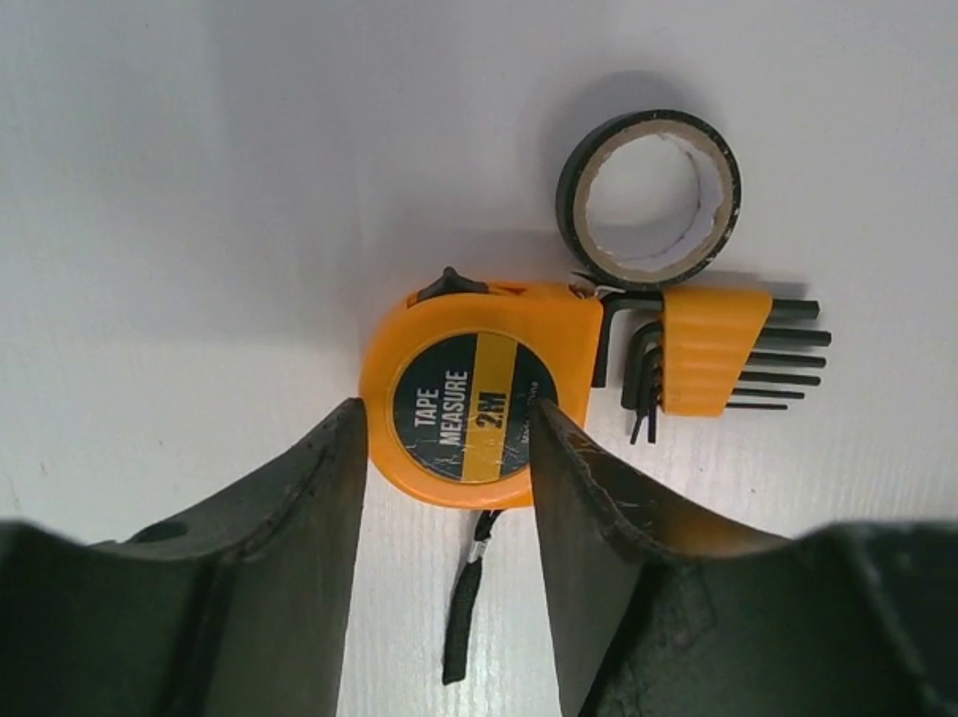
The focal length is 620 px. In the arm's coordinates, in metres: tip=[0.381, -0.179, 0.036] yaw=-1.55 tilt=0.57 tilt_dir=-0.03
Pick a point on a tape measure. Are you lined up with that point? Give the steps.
Tape measure: pixel (467, 352)
Spot straight below the gripper: (446, 415)
Offset right in the image ~ 0.004 m
Offset up in the image ~ 0.017 m
Image right, in the arm's axes = (cos(yaw), sin(yaw)) = (cos(-1.55), sin(-1.55)) = (0.021, -1.000)
Image up, in the arm's axes = (-sin(yaw), cos(yaw)) = (1.000, 0.021)
Move = offset right * image right + offset up * image up = 0.004 * (0.021, -1.000) + 0.017 * (1.000, 0.021) = (0.017, -0.004) m
Goal = tip + move = (0.381, -0.179) + (0.017, -0.004) = (0.398, -0.183) m
Distance to move = sqrt(0.017**2 + (-0.004)**2) = 0.017 m
Lined up (within 0.02 m)? 0.017 < 0.02, so yes
